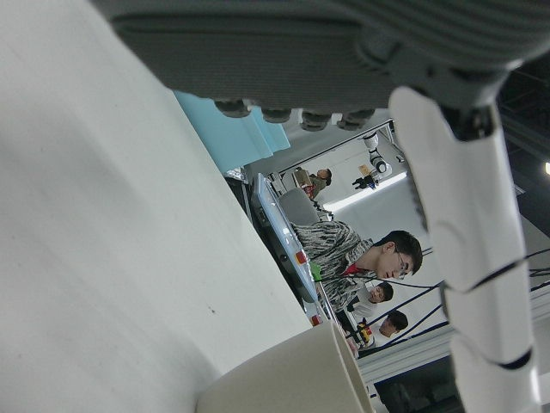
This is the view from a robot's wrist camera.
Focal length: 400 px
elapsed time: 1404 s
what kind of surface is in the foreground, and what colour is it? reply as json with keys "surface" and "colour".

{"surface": "table", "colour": "white"}

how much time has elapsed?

1404 s

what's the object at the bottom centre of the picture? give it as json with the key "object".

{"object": "beige cup"}

Are the camera and the beige cup @ (292, 379) less than 18 in apart?

yes

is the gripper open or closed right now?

it looks open, with nothing held in it.

